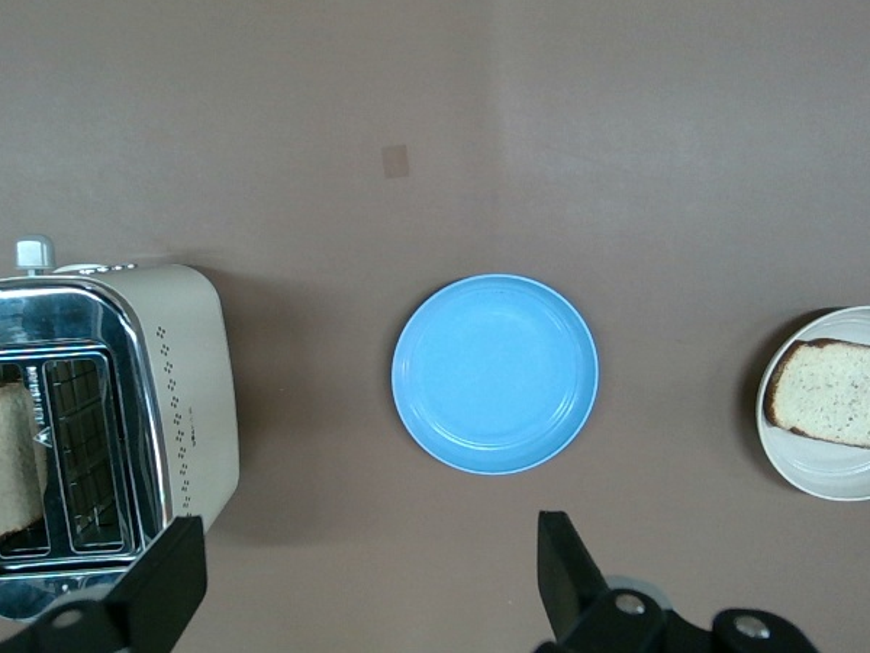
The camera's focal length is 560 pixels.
In this picture, the toaster is positioned, with respect to the blue plate at 495,359, to the left.
Pushing the toaster to the blue plate at 495,359 moves it, in depth from the camera, farther
